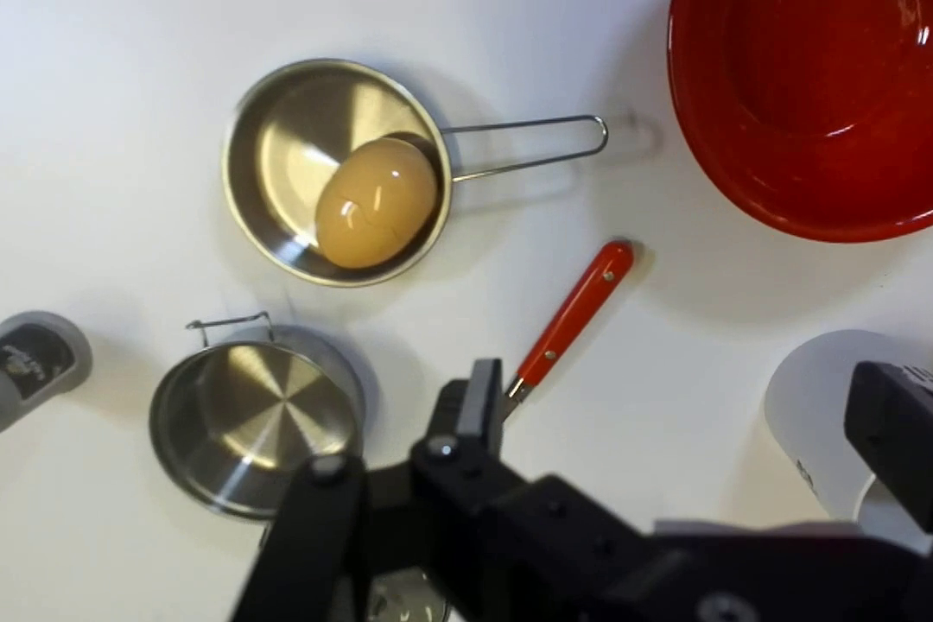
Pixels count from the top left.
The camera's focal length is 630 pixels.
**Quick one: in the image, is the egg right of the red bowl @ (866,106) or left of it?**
Left

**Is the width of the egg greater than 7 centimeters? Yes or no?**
No

